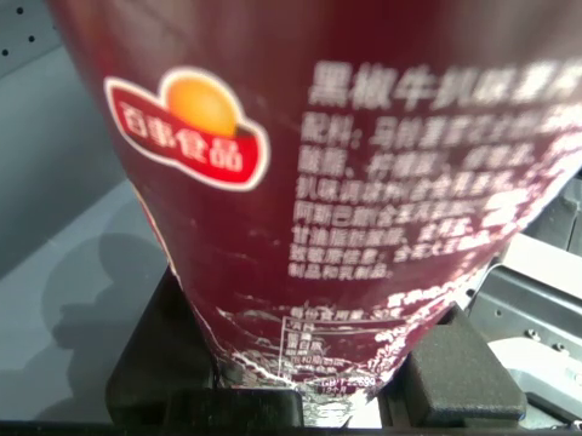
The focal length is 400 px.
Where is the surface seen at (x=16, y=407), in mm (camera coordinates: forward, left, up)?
(181, 135, -94)

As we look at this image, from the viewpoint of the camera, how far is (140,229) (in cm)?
24.7

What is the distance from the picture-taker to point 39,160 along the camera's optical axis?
0.851 feet

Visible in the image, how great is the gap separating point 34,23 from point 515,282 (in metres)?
0.511

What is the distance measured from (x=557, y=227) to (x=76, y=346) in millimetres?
494

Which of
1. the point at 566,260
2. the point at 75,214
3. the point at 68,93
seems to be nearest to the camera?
the point at 75,214

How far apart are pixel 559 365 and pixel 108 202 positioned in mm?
419

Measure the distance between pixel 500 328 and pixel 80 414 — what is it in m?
0.396

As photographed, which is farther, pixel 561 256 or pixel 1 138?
pixel 561 256

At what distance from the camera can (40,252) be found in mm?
225

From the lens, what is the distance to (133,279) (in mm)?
229

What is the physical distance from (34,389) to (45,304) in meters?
0.045

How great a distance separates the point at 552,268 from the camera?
43.0cm

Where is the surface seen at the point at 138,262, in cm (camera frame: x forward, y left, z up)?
(23.5, 9.3, -2.7)

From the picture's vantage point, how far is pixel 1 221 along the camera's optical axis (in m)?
0.231

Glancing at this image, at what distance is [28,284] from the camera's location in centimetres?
21.4

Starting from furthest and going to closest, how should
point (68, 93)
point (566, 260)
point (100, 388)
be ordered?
1. point (566, 260)
2. point (68, 93)
3. point (100, 388)

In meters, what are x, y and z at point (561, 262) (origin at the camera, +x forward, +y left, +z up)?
(0.435, -0.283, -0.047)

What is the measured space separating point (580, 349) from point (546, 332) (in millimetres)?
30

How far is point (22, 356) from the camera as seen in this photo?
0.635ft

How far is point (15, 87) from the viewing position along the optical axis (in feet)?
0.961

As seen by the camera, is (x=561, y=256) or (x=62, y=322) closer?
(x=62, y=322)
